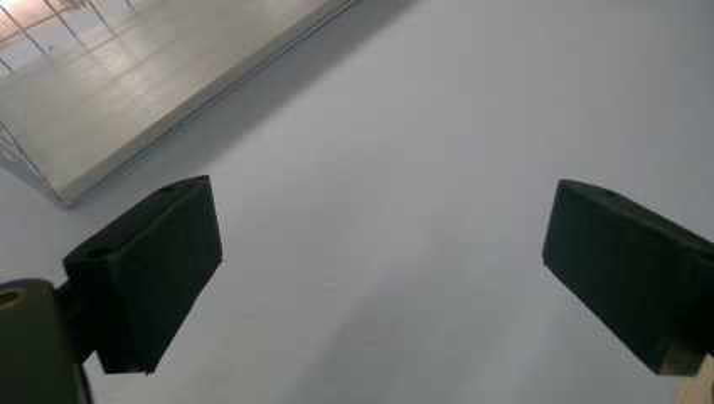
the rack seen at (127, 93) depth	0.237 meters
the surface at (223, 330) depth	0.157 meters
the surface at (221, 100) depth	0.244 meters
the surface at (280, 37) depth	0.254 meters
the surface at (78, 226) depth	0.199 meters
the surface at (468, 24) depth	0.260 meters
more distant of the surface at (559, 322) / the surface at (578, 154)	The surface at (578, 154)
